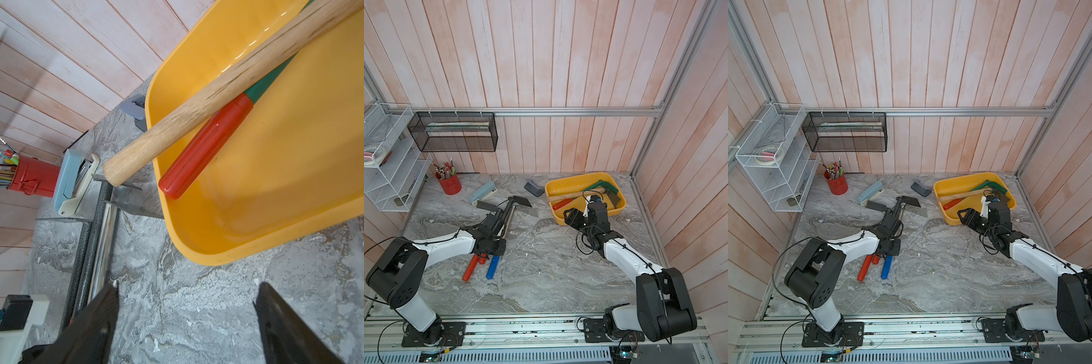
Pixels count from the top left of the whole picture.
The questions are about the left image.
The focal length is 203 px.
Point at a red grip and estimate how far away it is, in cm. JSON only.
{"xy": [201, 148], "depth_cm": 18.7}
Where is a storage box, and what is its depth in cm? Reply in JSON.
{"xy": [192, 249], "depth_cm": 17.0}
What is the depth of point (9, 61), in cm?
43.2
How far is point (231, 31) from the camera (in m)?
0.255
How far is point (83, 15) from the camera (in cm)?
36.6
